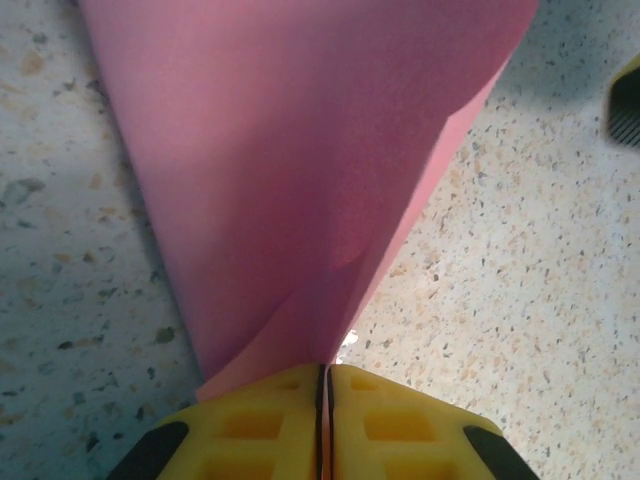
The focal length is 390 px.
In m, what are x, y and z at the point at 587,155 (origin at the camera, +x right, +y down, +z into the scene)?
(0.111, -0.035, 0.160)

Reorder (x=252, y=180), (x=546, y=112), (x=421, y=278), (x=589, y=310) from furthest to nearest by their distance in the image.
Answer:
(x=589, y=310) > (x=546, y=112) > (x=421, y=278) > (x=252, y=180)

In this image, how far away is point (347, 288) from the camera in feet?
0.322

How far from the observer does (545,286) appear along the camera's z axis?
0.147 metres

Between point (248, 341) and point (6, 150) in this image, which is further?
point (248, 341)

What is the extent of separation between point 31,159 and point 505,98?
13.5 cm

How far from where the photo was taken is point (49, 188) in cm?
6.9

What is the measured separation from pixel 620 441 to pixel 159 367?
0.213 m

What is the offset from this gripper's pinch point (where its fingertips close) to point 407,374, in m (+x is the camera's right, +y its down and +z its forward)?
(0.024, 0.005, 0.020)

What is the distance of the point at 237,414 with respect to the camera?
68 mm

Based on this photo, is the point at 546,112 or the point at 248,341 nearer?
the point at 248,341

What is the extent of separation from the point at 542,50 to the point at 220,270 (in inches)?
5.54

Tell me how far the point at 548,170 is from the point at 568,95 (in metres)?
0.033

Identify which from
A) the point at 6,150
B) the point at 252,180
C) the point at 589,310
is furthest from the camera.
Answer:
the point at 589,310

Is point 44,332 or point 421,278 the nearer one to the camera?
point 44,332

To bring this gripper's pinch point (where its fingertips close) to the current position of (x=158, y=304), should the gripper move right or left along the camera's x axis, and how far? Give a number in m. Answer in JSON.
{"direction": "left", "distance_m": 0.034}

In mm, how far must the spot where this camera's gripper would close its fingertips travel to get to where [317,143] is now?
57

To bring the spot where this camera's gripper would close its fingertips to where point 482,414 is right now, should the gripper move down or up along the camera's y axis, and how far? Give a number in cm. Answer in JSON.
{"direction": "down", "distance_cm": 2.5}

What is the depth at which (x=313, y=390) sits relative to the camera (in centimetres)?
7.4

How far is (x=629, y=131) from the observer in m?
0.095

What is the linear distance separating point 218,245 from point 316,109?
0.130 ft

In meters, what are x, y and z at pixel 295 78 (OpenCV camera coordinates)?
(-0.006, -0.037, 0.089)

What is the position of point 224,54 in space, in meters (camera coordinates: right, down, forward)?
(-0.020, -0.038, 0.080)

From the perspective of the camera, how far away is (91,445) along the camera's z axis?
73mm

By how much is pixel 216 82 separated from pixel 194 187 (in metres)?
0.022

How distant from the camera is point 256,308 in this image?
88mm

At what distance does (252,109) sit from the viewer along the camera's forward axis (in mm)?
84
